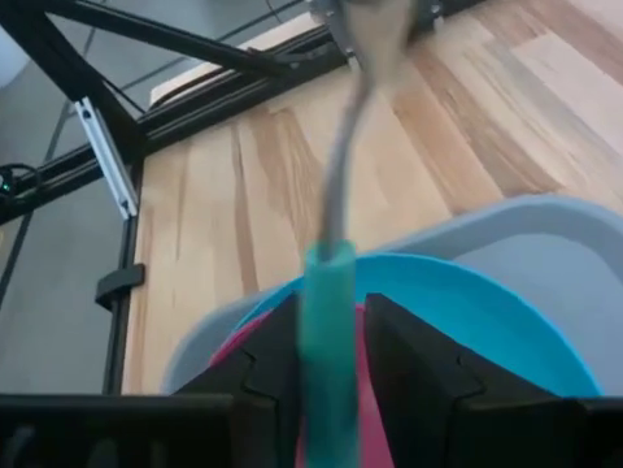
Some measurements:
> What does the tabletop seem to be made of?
The tabletop seems to be made of wood.
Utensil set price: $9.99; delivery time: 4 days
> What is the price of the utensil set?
The utensil set costs $9.99.
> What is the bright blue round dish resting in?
A grey tray or bin
> What distance separates the teal-handled metal utensil @ [326, 312] from the camera? I need it in inches. Just the number.
3.1
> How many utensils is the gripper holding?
Just one
